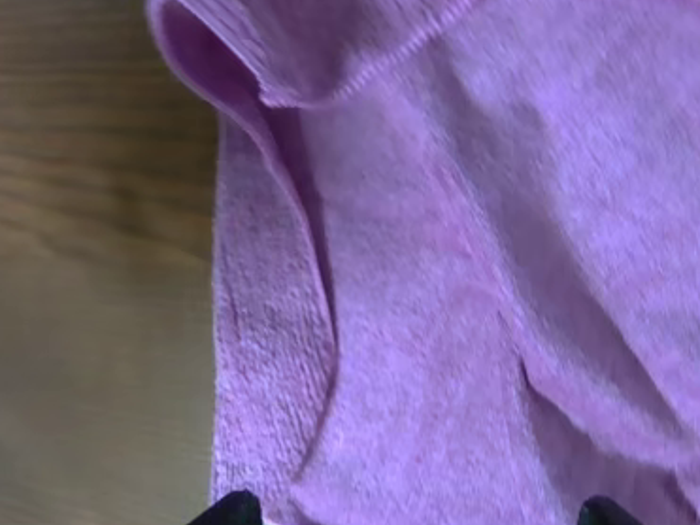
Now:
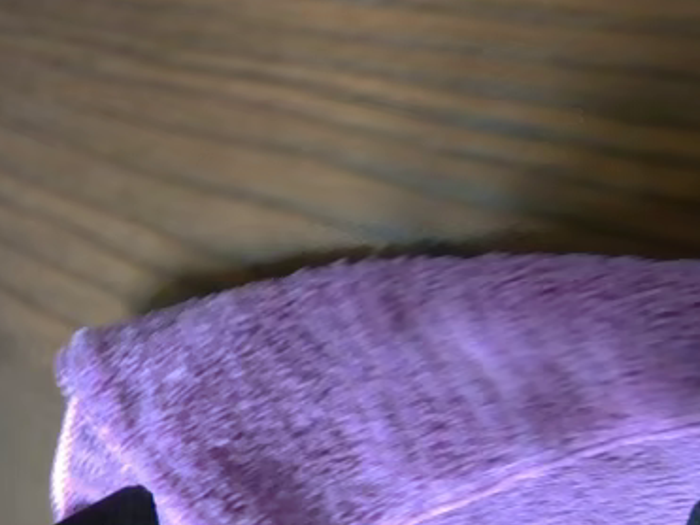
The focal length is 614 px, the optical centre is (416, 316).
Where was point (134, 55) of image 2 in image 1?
out of view
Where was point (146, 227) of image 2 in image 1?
[16, 157]
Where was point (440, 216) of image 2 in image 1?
[133, 117]
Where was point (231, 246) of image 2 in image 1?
[55, 156]
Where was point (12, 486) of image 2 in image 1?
out of view
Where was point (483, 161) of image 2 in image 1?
[143, 89]
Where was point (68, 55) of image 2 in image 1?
out of view
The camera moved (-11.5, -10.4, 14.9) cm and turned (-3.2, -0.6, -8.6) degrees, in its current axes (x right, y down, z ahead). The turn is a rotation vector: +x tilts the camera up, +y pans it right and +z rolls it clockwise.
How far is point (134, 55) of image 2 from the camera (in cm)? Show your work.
In image 1: out of view, so can't triangulate
Estimated depth ≈ 14.6 cm
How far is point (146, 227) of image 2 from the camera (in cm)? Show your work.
In image 1: (16, 157)
Lens distortion: small
Without the rotation = (16, 157) rotated by (3.2, 0.6, 8.6) degrees = (49, 62)
Disparity in y = 62 - 227 = -165 px
Pixels from centre = 62 - 316 = -254 px
Depth = (focal length · move down - pixels from centre · move ahead) / disparity = (614 · (-10.4) - (-254) · 14.9) / (-165) = (-6385.6 - (-3784.6)) / (-165) = -2601 / (-165) = 15.8 cm
